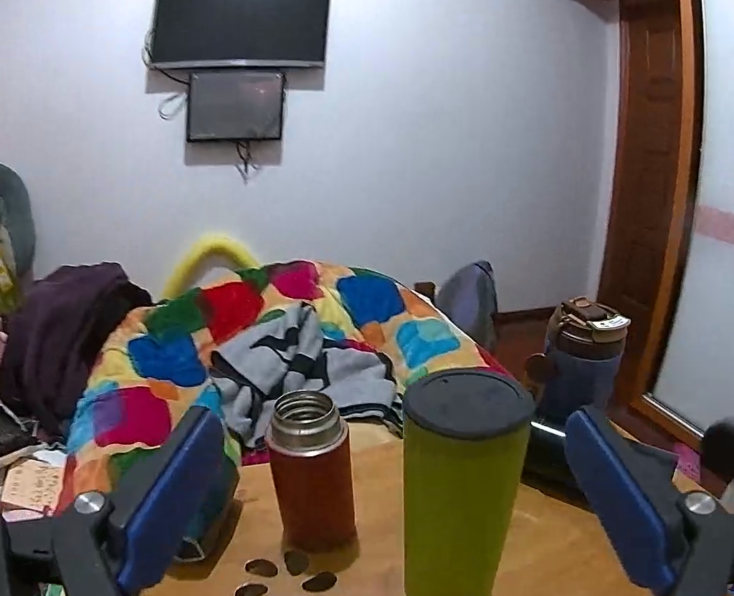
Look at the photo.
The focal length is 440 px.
proximity winner the spot at pixel <722, 264> vs the green cup at pixel <461, 489> ... the green cup at pixel <461, 489>
the spot at pixel <432, 562> compared to the red flask at pixel <311, 471>, nearer ... the spot at pixel <432, 562>
the spot at pixel <610, 265> camera range ... 243.6 centimeters
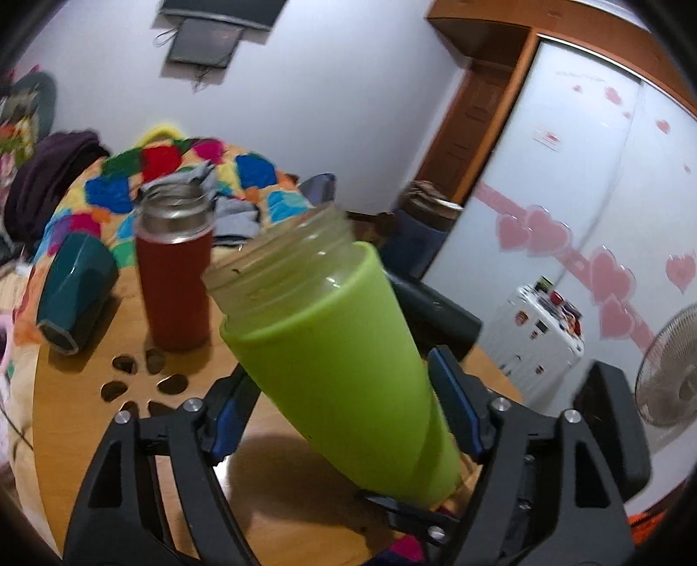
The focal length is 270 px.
proximity winner the lime-green sleeve at pixel <340, 362> vs the red steel flask at pixel <174, 283> ... the lime-green sleeve
the colourful quilt at pixel <161, 161> compared to the spot at pixel <241, 261>, nearer ... the spot at pixel <241, 261>
the spot at pixel <263, 419> camera range ... 17.6 centimeters
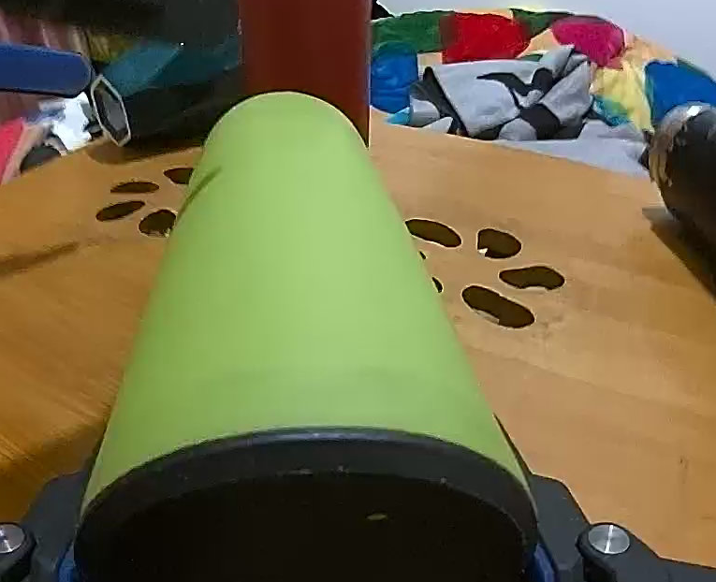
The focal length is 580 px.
proximity winner the green cup at pixel <292, 305> vs the spot at pixel <645, 443> ... the green cup at pixel <292, 305>
the spot at pixel <287, 278> compared to the spot at pixel <352, 116>, nearer ... the spot at pixel <287, 278>
the spot at pixel <78, 204> camera range ... 25.8 centimeters
